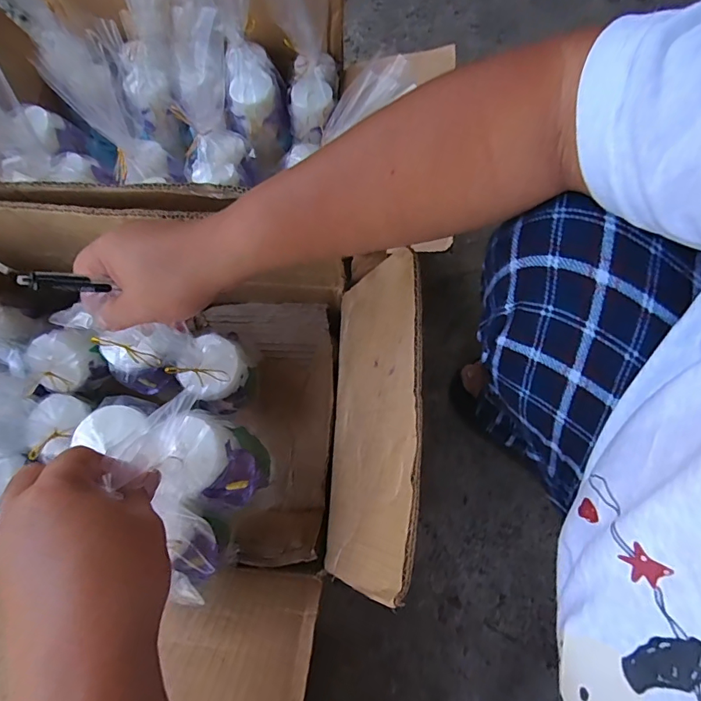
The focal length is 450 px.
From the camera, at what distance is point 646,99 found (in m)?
0.19

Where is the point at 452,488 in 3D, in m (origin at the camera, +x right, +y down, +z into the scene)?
(0.137, 0.186, 0.612)

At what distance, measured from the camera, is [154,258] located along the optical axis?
262 mm

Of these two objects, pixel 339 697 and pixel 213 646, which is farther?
pixel 339 697

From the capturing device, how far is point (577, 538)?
0.21 m

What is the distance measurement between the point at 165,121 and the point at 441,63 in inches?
12.48

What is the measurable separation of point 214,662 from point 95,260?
0.891 ft

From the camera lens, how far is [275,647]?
317 millimetres

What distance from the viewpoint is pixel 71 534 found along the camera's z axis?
0.18 meters

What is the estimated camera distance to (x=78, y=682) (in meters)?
0.15

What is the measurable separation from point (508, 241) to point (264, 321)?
0.974 ft

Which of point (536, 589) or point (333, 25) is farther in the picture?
point (536, 589)

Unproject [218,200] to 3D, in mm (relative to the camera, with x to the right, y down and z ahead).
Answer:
(-99, -113, 336)

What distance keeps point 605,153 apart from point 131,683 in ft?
0.95

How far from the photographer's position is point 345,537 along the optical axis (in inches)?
14.27

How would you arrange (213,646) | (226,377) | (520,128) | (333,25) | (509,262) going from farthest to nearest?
1. (333,25)
2. (226,377)
3. (213,646)
4. (509,262)
5. (520,128)

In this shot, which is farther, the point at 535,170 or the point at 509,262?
the point at 509,262

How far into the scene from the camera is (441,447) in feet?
2.06

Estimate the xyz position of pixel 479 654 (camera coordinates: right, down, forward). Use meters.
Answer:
(0.157, 0.370, 0.559)

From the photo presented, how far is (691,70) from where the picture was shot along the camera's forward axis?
7.05 inches

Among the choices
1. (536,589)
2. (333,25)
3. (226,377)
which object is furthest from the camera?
(536,589)

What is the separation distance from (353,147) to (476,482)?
19.46 inches
